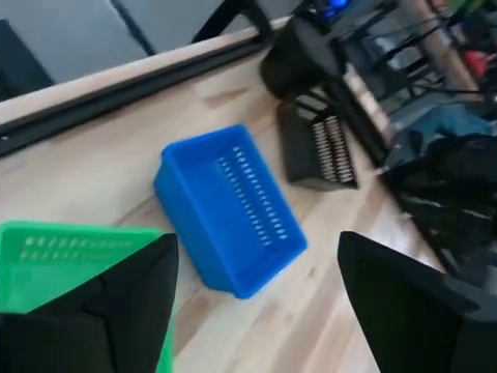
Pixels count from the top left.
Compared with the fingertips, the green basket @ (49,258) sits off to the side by 15 centimetres to the left.
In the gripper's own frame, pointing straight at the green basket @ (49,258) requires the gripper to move down.
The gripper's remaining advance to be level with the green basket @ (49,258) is 13 centimetres.
